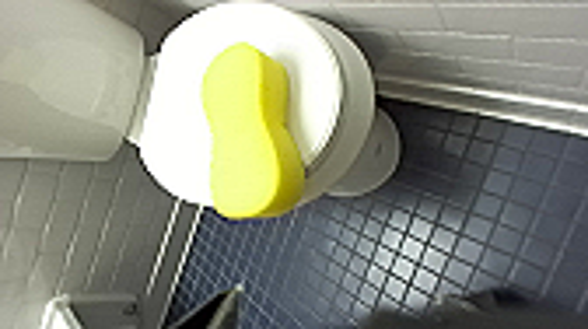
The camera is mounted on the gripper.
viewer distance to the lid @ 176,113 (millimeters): 604
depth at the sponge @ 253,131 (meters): 0.38
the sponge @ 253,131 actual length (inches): 9
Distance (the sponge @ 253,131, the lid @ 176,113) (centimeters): 29
